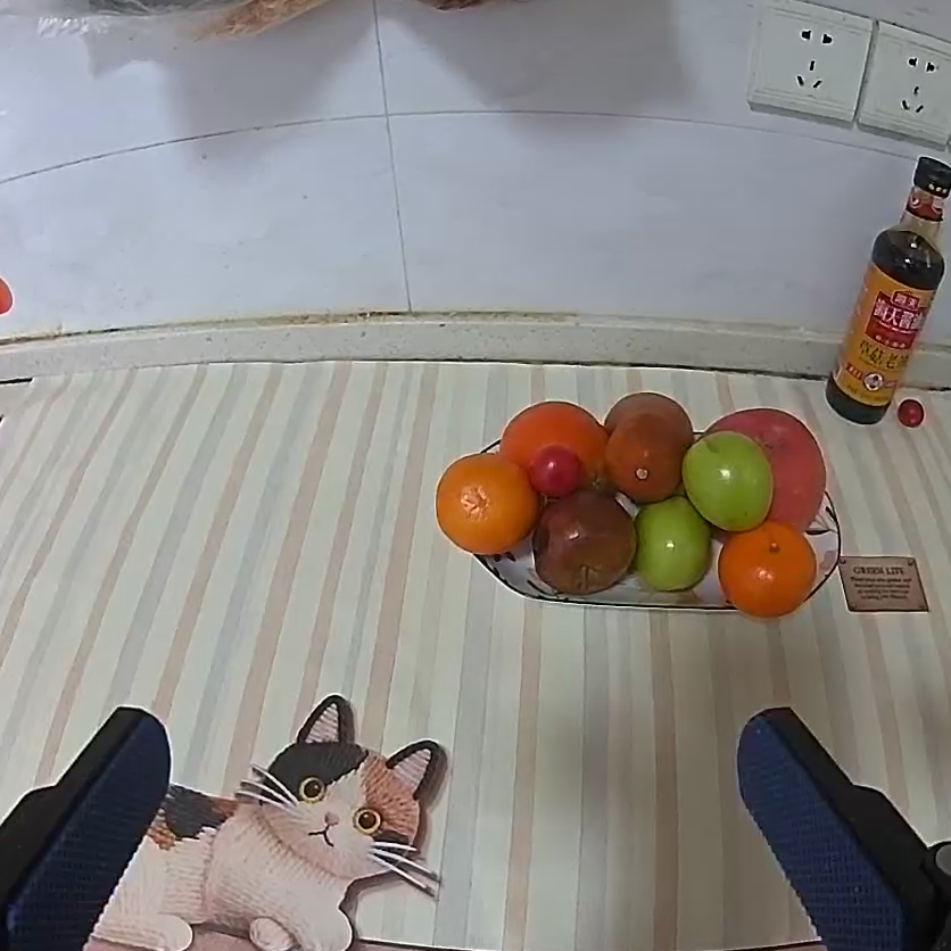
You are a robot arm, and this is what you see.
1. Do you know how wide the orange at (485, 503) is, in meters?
Around 0.061 m, I'd say.
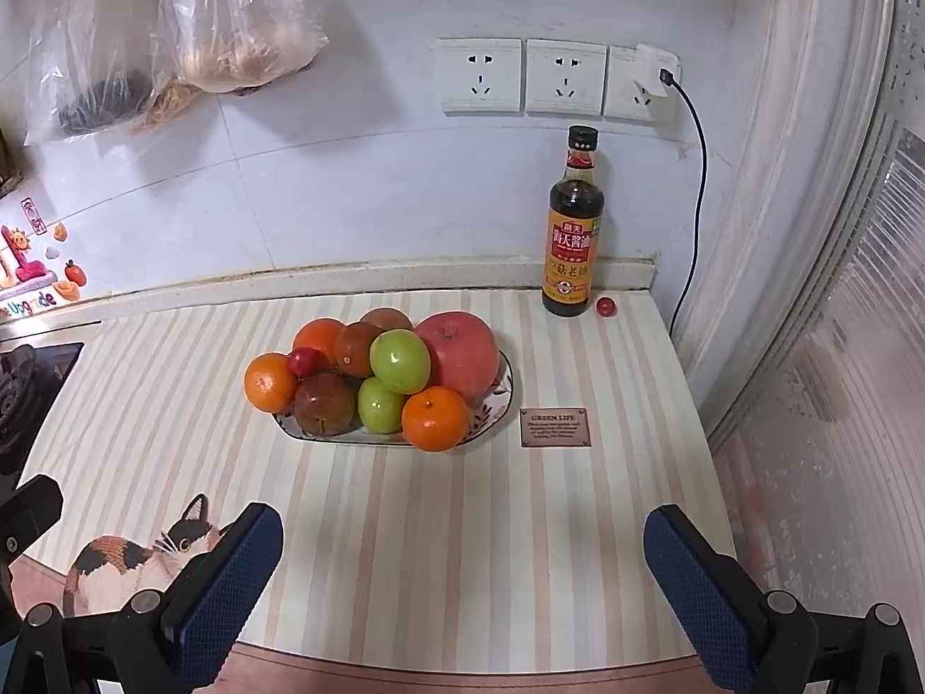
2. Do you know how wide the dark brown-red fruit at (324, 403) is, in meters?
Around 0.063 m, I'd say.
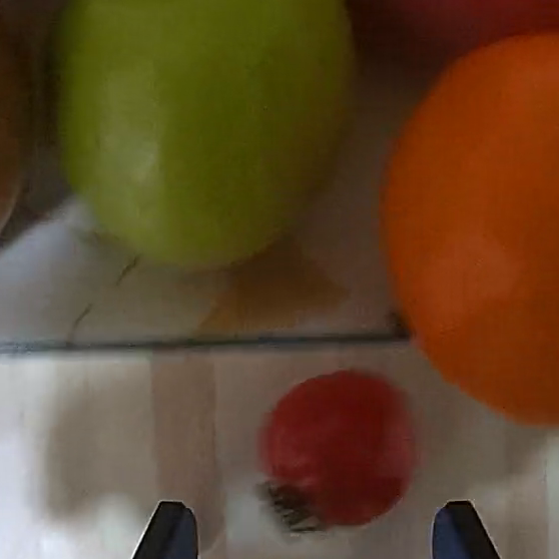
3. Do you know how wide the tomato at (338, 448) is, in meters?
Around 0.032 m, I'd say.
